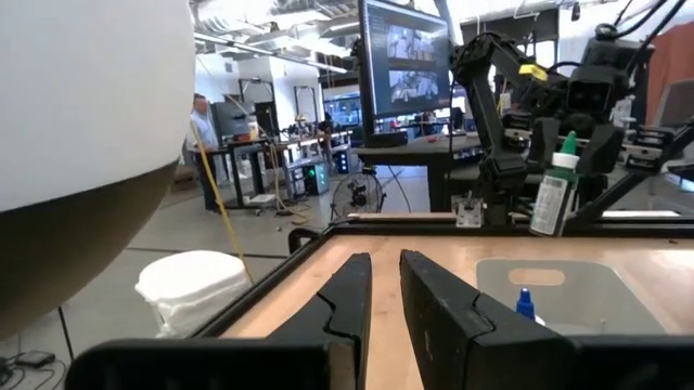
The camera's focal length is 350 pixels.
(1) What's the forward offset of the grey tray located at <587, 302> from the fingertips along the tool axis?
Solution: 213mm.
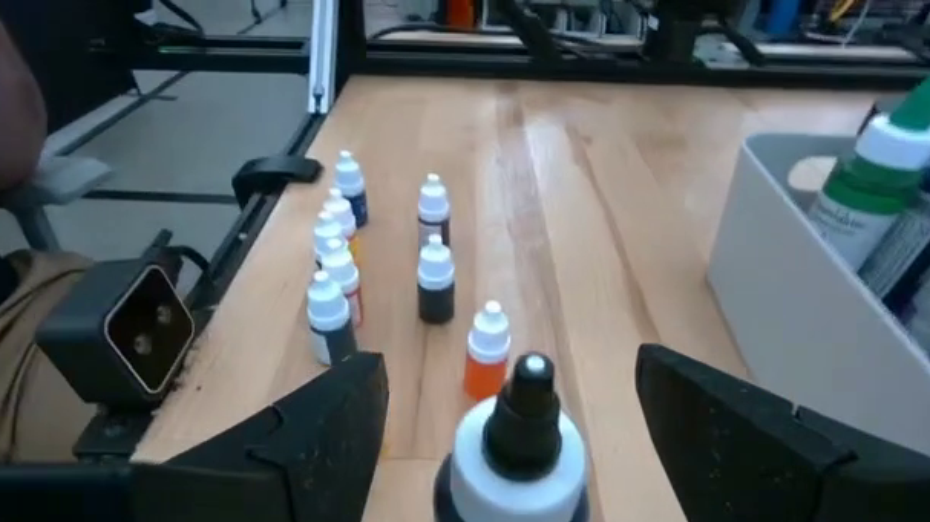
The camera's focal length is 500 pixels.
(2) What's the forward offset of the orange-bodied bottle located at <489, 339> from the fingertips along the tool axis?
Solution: 86mm.
